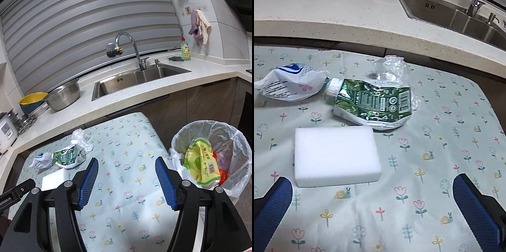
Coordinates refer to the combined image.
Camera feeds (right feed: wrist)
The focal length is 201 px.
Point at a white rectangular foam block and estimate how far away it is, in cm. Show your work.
Location: (336, 155)
Endpoints: (294, 158), (378, 153)
Span in the image = √((378 − 294)² + (158 − 153)²) = 84 px
True span ≈ 10.0 cm
Depth = focal length × true span ÷ span in the image = 201 × 10.0 ÷ 84 = 23.9 cm
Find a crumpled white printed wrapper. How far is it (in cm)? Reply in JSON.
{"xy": [287, 85], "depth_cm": 27.6}
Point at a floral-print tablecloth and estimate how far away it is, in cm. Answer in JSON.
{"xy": [370, 249], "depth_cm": 18.8}
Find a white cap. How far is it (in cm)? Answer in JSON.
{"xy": [333, 87], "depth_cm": 28.3}
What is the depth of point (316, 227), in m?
0.194
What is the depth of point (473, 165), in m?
0.288
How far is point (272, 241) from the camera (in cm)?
17.0
